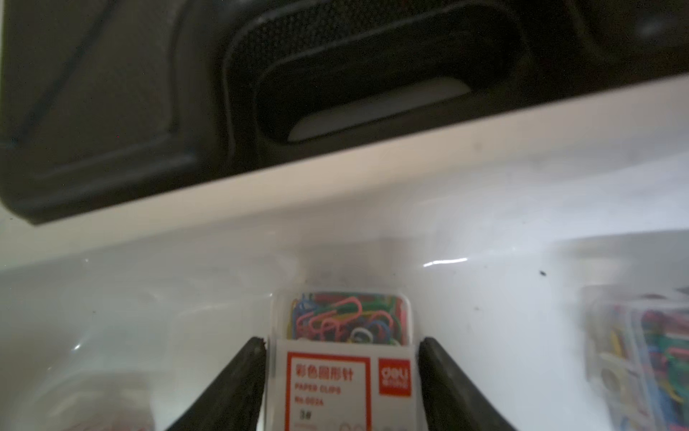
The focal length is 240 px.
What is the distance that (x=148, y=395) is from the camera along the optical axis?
111 mm

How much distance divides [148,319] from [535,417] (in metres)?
0.168

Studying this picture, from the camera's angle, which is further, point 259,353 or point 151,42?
point 259,353

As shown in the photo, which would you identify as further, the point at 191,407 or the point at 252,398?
the point at 252,398

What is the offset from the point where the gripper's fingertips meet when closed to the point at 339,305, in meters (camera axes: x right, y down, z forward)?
(-0.002, -0.021, -0.013)

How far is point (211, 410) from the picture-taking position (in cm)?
6.1

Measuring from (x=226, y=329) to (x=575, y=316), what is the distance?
143 mm

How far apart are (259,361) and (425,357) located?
0.060 m

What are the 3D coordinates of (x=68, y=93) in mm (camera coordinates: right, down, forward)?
(-77, -32, 67)

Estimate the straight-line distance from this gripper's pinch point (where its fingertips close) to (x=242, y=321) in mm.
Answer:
49

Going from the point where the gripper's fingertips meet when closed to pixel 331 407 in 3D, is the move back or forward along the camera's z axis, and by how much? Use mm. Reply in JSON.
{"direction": "back", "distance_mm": 21}

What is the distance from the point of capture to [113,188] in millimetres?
63

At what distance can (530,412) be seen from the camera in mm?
89

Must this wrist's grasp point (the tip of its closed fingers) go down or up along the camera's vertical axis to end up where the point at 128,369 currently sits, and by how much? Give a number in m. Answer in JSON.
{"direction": "down", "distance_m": 0.018}

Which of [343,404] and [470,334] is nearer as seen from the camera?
[343,404]

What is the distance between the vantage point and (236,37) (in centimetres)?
6.7

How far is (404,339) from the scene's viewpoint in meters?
0.078

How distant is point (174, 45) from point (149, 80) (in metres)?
0.011

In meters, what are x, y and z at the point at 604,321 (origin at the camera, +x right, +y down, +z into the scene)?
(0.096, 0.037, 0.088)

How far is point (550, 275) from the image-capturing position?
0.303 feet

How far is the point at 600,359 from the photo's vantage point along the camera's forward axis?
0.286 feet

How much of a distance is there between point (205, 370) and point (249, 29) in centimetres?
12.8

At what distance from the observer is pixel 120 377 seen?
114mm

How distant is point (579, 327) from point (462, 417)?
6.4 centimetres

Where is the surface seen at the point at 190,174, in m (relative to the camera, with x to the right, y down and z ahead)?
(-0.040, -0.010, 0.062)
